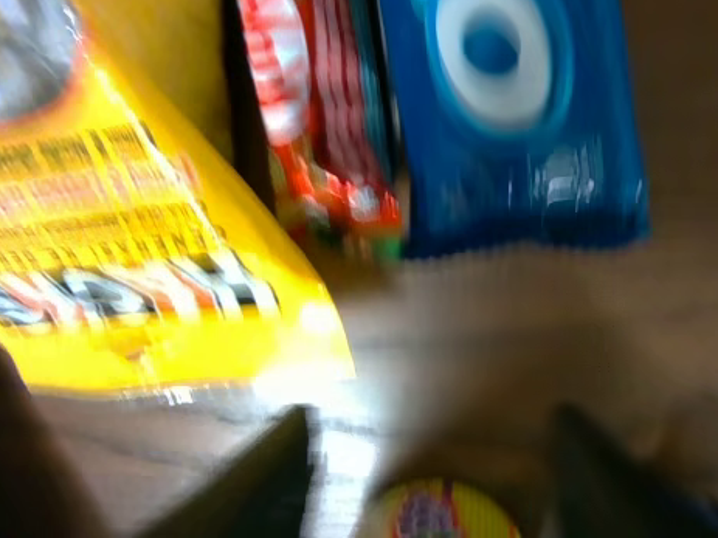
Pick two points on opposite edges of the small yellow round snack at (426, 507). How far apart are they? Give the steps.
True size ≈ 4.2 cm
Endpoints: (369, 507), (501, 507)
Size in pixels = 501 - 369 = 132 px
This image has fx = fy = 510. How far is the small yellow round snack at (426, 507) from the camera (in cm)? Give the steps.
Depth = focal length * true size / size in pixels = 510 * 4.2 / 132 = 16.2 cm
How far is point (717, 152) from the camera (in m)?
0.126
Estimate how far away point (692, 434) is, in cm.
14.3
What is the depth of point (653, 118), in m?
0.127
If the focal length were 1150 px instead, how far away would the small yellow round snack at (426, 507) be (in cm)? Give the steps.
Depth = focal length * true size / size in pixels = 1150 * 4.2 / 132 = 36.6 cm
